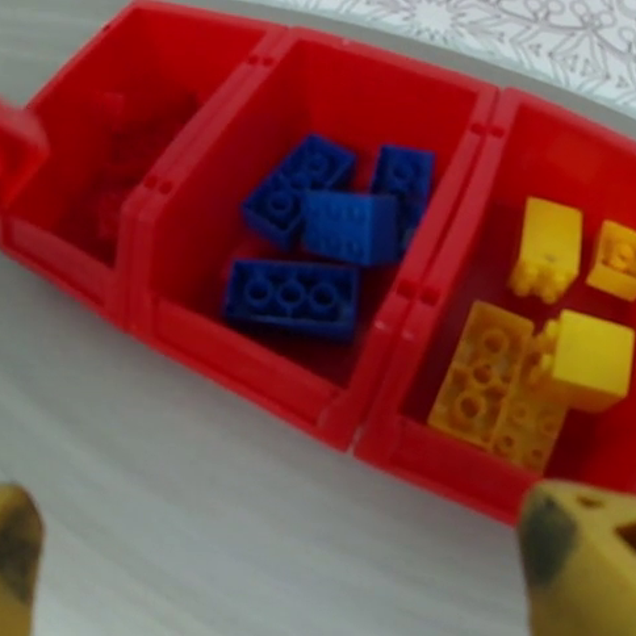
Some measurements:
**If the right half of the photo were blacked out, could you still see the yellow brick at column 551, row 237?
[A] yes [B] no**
[B]

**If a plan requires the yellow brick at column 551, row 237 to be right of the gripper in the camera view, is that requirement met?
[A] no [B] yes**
[B]

